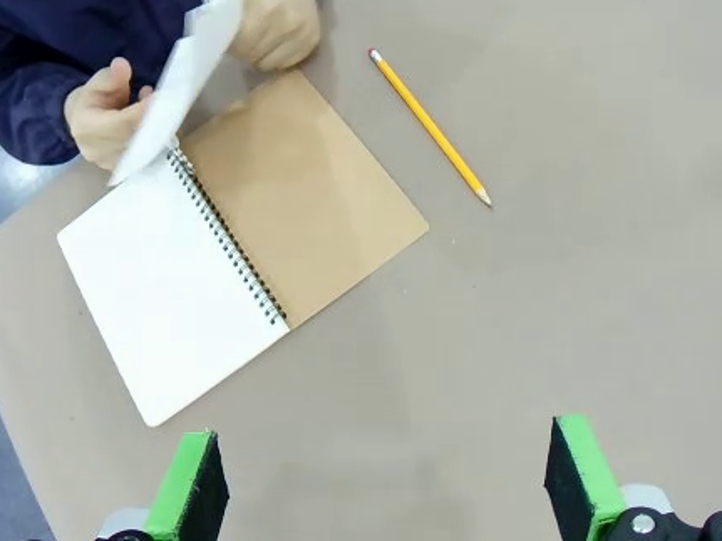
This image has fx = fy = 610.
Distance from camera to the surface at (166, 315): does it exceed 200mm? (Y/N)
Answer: Y.
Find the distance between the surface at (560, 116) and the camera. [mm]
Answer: Approx. 477mm.
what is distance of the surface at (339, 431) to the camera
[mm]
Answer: Approx. 446mm.
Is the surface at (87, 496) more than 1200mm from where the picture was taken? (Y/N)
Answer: N.
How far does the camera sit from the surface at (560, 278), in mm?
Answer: Approx. 445mm.
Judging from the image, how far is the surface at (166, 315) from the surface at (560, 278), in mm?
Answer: Approx. 319mm.
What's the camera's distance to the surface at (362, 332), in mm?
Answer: Approx. 463mm.
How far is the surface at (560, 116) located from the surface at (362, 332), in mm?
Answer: Approx. 241mm.
